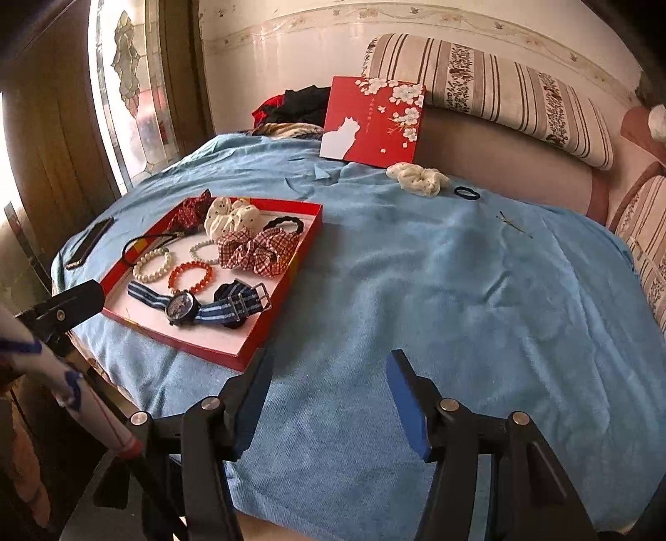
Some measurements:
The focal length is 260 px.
What's the range from the camera to the red lid at pixel (x=372, y=119) in inches?
19.6
Which of the surface at (x=251, y=219) and the blue cloth at pixel (x=458, y=291) is at the front, depth-wise?
blue cloth at pixel (x=458, y=291)
How far are the blue cloth at pixel (x=458, y=291) and the red tray at pixel (x=287, y=287) from each other in inches?
7.7
What's the camera's distance to the surface at (x=268, y=145) in inches?
25.1
how far away is the red tray at pixel (x=287, y=287) from the camera in this shot
Use inches.
10.5
How far would I have to move to get from the red lid at pixel (x=372, y=119) to the surface at (x=467, y=336) in a straight line in inches?
20.4
Give me the range from the camera to the surface at (x=338, y=232). Use inches.
13.9
Estimate how far from the lens the surface at (x=287, y=300) is. Use inches.
10.5
